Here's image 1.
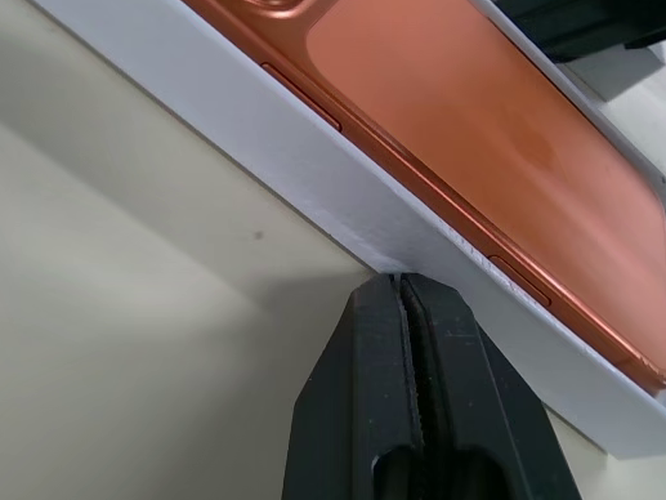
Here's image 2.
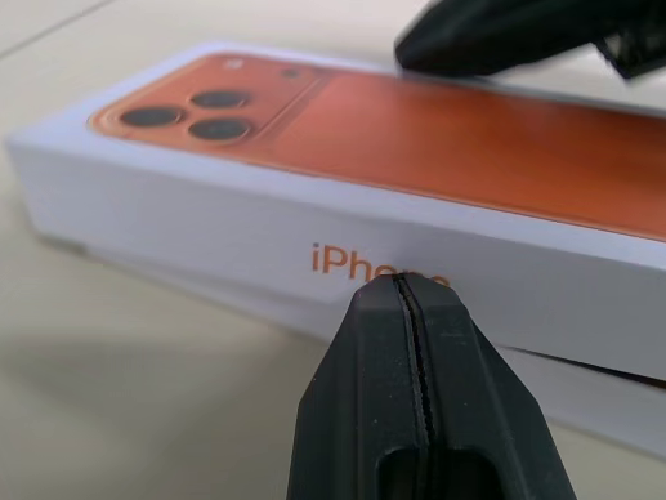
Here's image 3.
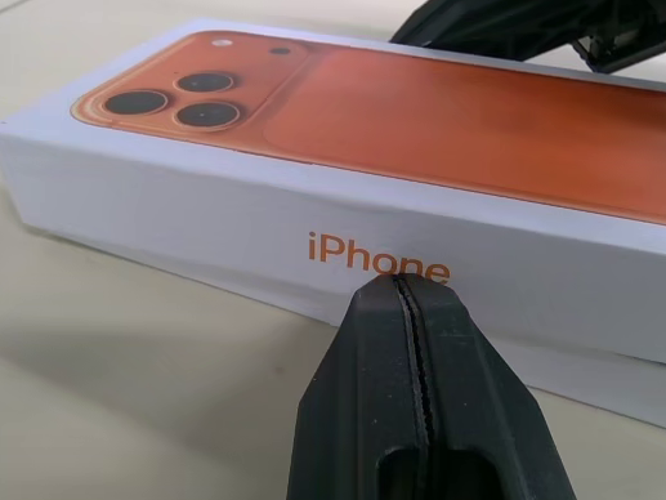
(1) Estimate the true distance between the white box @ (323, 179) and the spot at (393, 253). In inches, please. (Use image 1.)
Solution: 0.7
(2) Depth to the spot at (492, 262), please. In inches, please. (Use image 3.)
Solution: 3.7
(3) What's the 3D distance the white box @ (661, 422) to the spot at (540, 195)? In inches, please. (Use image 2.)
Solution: 2.2
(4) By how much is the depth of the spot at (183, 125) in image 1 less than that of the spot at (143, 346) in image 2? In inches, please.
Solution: 1.0
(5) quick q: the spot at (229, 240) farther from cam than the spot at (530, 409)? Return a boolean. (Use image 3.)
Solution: True
